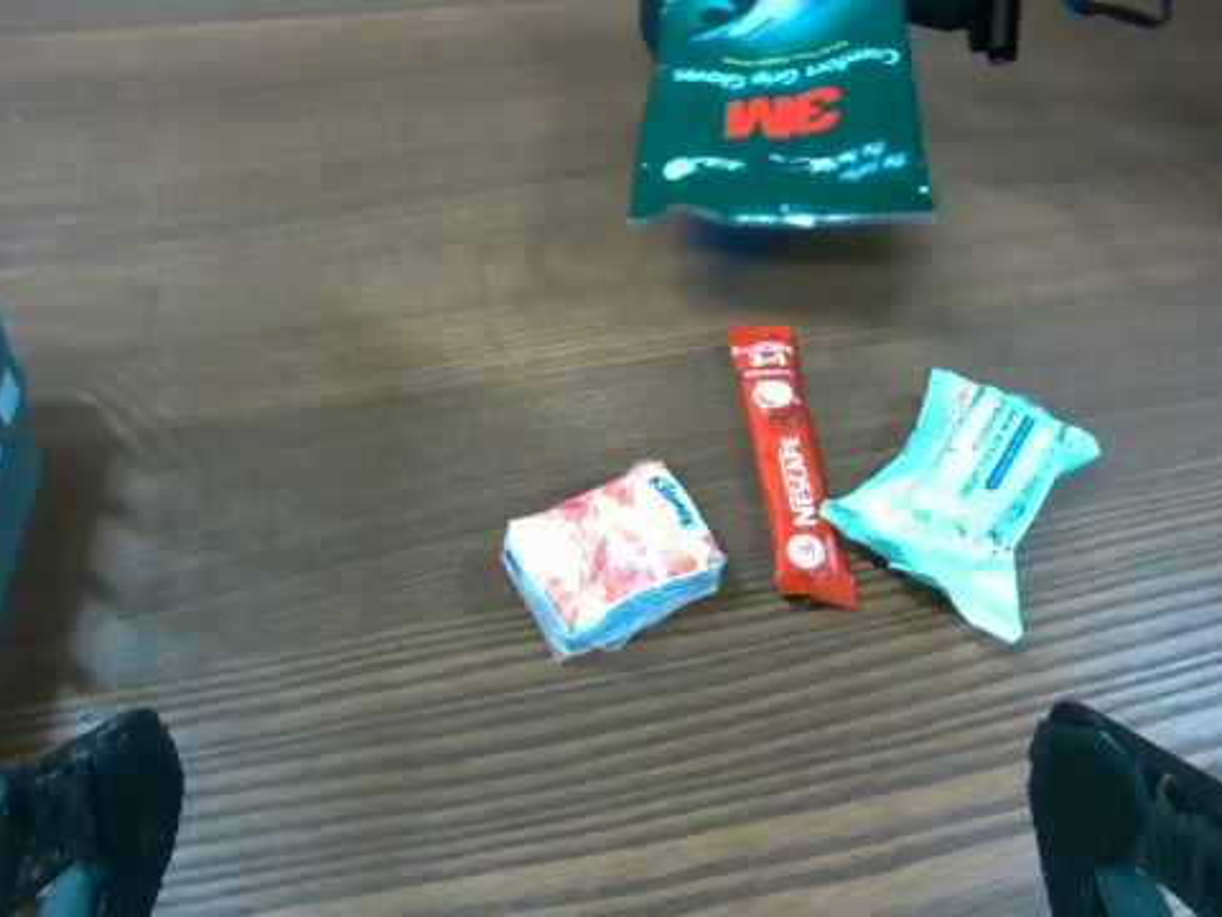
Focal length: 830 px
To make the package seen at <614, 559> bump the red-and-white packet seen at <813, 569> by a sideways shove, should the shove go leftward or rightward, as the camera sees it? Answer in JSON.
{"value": "rightward"}
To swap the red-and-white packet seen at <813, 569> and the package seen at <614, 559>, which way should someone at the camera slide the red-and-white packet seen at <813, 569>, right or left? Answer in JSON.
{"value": "left"}
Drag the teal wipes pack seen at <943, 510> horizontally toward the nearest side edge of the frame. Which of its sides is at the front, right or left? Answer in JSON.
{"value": "right"}
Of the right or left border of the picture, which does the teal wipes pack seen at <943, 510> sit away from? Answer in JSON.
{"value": "left"}
